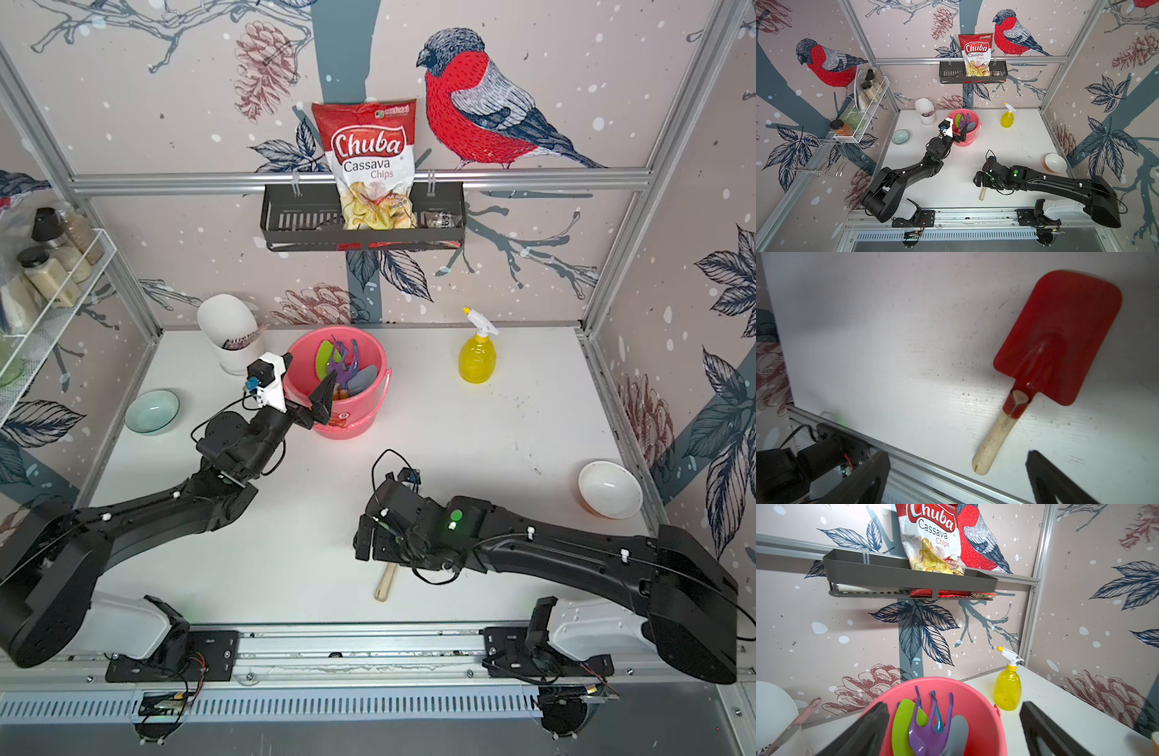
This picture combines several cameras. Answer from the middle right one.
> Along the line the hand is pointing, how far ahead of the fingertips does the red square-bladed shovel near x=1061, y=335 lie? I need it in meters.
Approximately 0.048 meters.
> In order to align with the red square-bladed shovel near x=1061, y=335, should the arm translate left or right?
Right.
